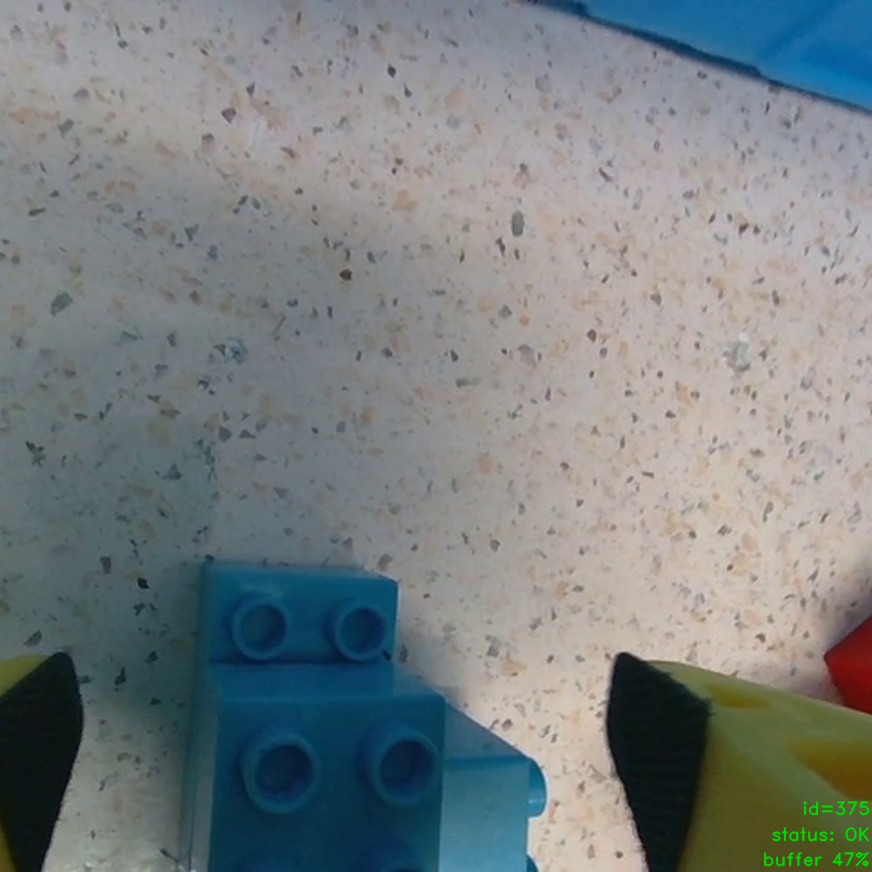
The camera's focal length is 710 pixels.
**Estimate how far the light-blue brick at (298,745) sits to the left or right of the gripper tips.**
Left 6 mm

